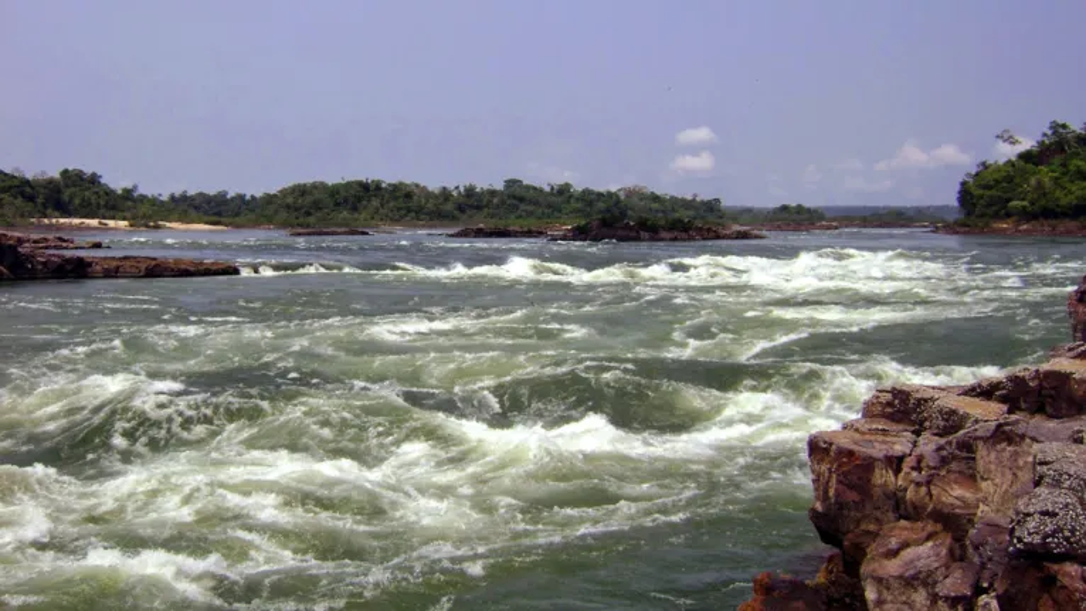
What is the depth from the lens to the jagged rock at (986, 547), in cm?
499.6
